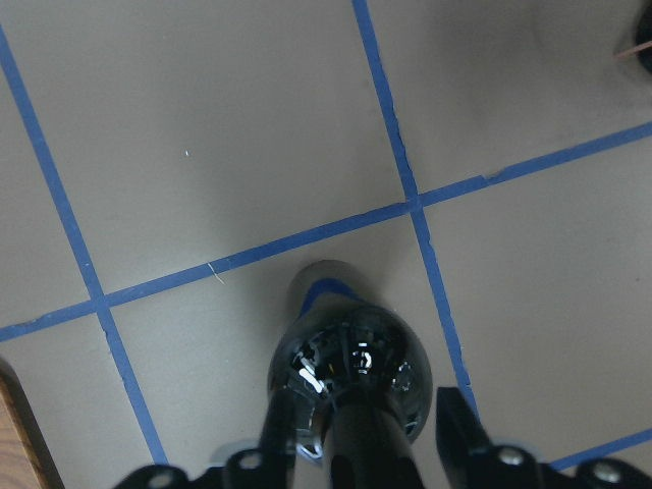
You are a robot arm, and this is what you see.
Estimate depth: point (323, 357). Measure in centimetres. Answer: That's 19 centimetres.
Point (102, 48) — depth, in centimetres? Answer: Estimated at 32 centimetres.
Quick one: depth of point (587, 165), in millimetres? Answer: Point (587, 165) sits about 348 millimetres away.
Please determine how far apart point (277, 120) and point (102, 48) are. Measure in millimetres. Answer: approx 128 millimetres
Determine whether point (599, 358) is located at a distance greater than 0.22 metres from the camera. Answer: yes
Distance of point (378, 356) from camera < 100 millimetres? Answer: no
